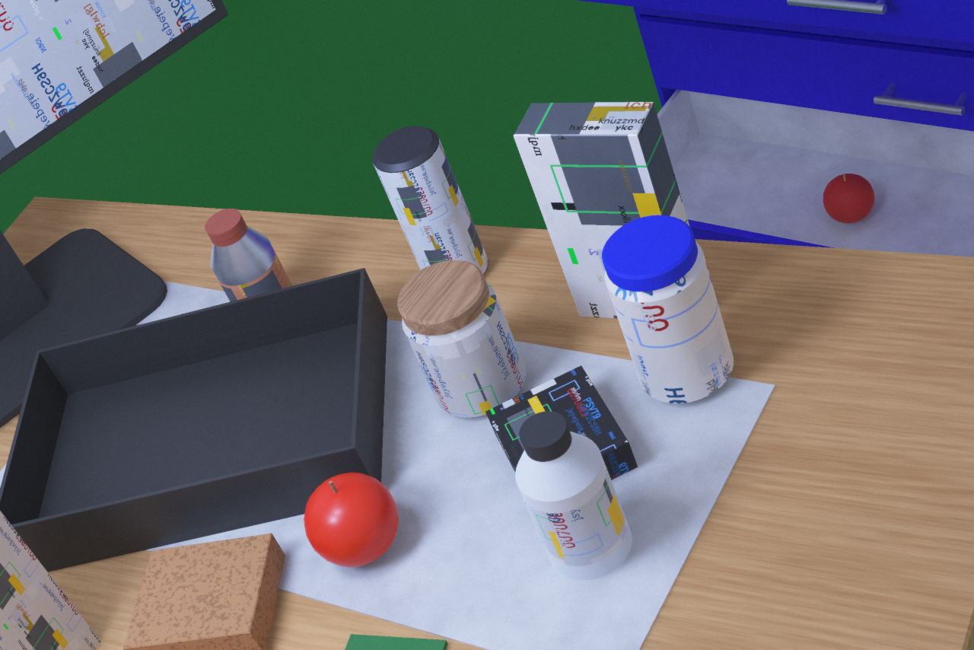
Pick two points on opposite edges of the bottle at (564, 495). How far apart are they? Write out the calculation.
Physical span ≈ 5.4 cm
Endpoints: (529, 510), (610, 478)
Span in the image = √((610 - 529)² + (510 - 478)²) = 87 px
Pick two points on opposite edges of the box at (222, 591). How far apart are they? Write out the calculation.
Physical span ≈ 9.7 cm
Endpoints: (139, 591), (277, 591)
Span in the image = 277 - 139 = 138 px
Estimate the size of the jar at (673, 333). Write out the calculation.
Physical span ≈ 13.3 cm
Endpoints: (639, 218), (693, 400)
Span in the image = √((693 - 639)² + (400 - 218)²) = 190 px
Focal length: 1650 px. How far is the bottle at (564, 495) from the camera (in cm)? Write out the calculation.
Distance from the camera = focal length × physical span / span in the image = 1650 × 5.4 / 87 = 102.4 cm
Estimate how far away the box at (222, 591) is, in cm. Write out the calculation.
Distance from the camera = focal length × physical span / span in the image = 1650 × 9.7 / 138 = 116.0 cm
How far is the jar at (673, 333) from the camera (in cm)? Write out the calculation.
Distance from the camera = focal length × physical span / span in the image = 1650 × 13.3 / 190 = 115.5 cm
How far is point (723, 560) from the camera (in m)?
1.044
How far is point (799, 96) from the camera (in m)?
2.192
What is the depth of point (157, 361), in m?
1.341
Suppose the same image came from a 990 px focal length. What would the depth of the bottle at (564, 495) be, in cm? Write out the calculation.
Distance from the camera = focal length × physical span / span in the image = 990 × 5.4 / 87 = 61.4 cm
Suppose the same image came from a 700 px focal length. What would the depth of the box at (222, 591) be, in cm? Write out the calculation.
Distance from the camera = focal length × physical span / span in the image = 700 × 9.7 / 138 = 49.2 cm
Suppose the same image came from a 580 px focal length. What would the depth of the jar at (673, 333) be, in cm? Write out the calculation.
Distance from the camera = focal length × physical span / span in the image = 580 × 13.3 / 190 = 40.6 cm
